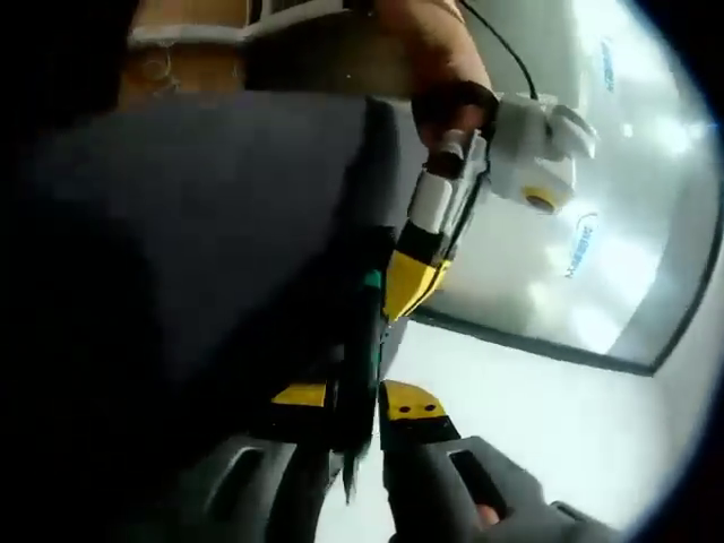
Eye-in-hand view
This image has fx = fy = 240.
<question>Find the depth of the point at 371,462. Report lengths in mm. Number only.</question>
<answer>471</answer>
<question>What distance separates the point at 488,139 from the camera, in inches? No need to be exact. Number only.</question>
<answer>4</answer>
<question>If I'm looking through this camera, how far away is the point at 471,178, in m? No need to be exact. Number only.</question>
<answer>0.12</answer>
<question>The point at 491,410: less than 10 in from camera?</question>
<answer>no</answer>
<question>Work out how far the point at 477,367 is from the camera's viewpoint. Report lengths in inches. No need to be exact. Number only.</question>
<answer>28</answer>
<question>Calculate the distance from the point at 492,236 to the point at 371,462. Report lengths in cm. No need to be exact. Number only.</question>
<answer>74</answer>
